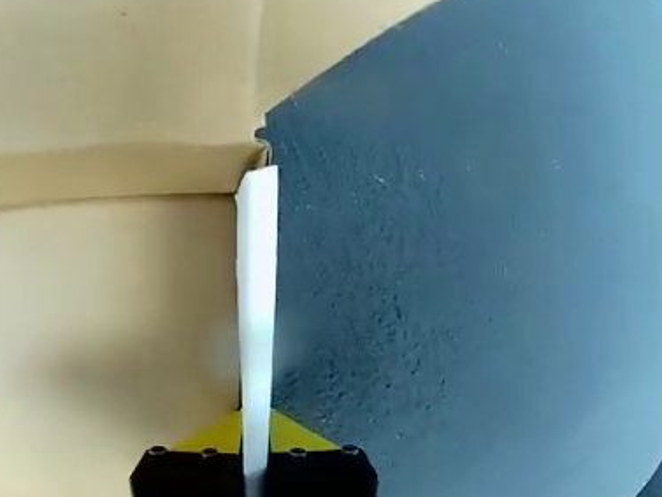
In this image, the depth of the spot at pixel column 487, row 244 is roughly 11.9 centimetres.
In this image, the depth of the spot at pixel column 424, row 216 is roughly 11.1 centimetres.
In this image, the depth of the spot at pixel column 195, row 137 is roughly 9.2 centimetres.
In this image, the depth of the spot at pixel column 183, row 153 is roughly 9.2 centimetres.
